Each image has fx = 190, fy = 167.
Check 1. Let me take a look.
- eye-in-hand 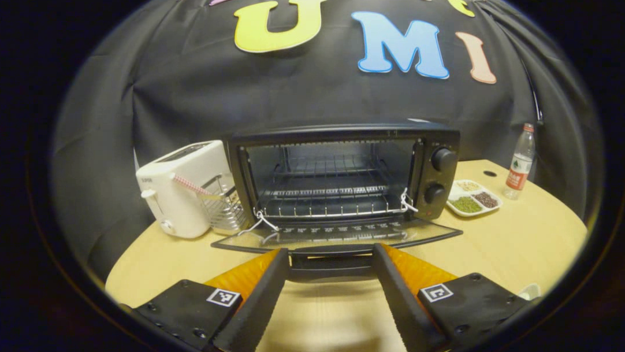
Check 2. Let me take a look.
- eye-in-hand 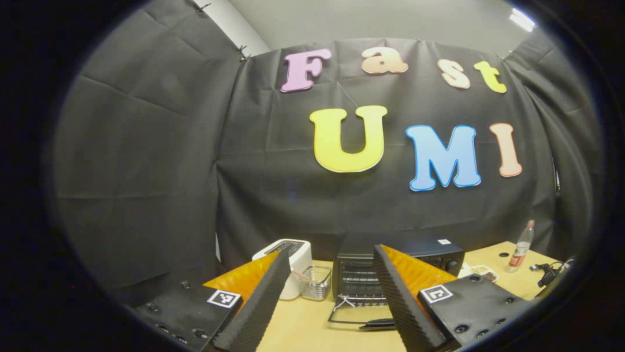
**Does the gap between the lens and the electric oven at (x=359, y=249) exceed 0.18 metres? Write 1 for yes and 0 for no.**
1

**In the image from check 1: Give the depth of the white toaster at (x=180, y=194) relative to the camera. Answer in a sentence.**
By my estimate, the white toaster at (x=180, y=194) is 0.274 metres from the camera.

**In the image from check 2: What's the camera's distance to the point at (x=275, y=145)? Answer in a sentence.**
The distance from the camera to the point at (x=275, y=145) is 0.863 metres.

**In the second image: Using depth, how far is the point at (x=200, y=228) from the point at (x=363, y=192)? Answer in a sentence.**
The Euclidean distance from the point at (x=200, y=228) to the point at (x=363, y=192) measures 0.748 metres.

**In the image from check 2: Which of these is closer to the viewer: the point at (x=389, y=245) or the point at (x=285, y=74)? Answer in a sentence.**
Depth-wise, of the point at (x=389, y=245) and the point at (x=285, y=74), the nearer is the point at (x=389, y=245).

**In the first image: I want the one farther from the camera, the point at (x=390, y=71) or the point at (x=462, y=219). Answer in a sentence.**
As for the point at (x=390, y=71) and the point at (x=462, y=219), the farther away is the point at (x=390, y=71).

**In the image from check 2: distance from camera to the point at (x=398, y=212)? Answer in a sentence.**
Along the camera's viewing axis, the point at (x=398, y=212) is 0.688 metres out.

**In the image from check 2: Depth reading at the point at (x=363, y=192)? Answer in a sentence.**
From where the picture was taken, the point at (x=363, y=192) is about 0.741 metres away.

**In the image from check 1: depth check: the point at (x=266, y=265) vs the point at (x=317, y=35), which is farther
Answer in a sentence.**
As for the point at (x=266, y=265) and the point at (x=317, y=35), the farther away is the point at (x=317, y=35).

